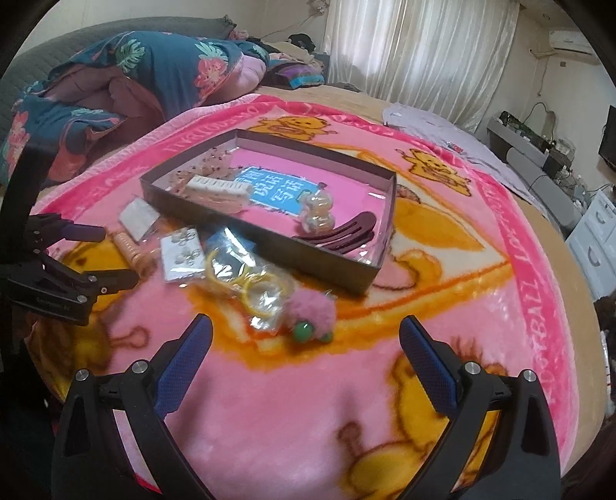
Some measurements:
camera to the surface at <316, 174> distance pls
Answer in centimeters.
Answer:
About 36.7 cm.
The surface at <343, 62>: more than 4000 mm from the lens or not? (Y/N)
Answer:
N.
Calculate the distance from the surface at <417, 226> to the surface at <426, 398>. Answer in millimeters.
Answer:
About 234 mm.
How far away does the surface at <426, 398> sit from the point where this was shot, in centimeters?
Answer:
About 14.4 cm.
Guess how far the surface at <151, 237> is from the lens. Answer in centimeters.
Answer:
About 22.1 cm.
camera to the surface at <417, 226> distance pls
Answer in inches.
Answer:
About 12.1 in.
